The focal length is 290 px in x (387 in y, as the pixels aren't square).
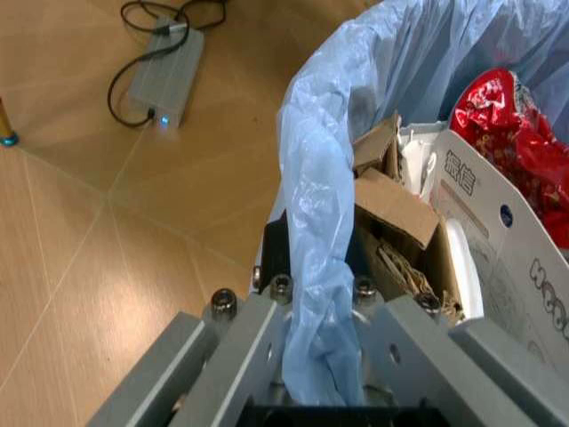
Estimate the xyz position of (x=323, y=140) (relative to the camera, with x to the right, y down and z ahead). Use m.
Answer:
(0.012, -0.016, 0.085)

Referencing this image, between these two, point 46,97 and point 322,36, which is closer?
point 46,97

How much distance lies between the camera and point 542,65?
0.148 metres

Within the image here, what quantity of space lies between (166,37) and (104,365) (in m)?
0.659

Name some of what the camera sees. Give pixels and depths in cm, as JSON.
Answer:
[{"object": "red wrapper", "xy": [510, 124], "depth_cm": 13.0}, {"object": "white printed cup", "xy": [412, 162], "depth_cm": 14.1}, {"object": "power brick", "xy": [164, 79], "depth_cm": 78.8}]

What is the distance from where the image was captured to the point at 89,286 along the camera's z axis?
0.608 m

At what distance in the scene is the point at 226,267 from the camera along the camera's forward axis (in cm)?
71.2

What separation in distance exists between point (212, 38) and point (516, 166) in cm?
97.2

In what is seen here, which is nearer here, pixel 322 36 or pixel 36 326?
pixel 36 326

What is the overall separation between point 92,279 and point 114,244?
70mm

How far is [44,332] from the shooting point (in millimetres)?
560

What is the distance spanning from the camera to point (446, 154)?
13.2cm

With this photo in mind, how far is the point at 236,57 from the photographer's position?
0.942 metres

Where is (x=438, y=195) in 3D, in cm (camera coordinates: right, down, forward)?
(7.4, -0.7, 13.7)

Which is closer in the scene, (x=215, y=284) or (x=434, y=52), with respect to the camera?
(x=434, y=52)

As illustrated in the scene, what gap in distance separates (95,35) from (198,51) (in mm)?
284

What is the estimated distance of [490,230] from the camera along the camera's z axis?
0.112 m

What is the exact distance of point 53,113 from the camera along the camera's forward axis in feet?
2.315
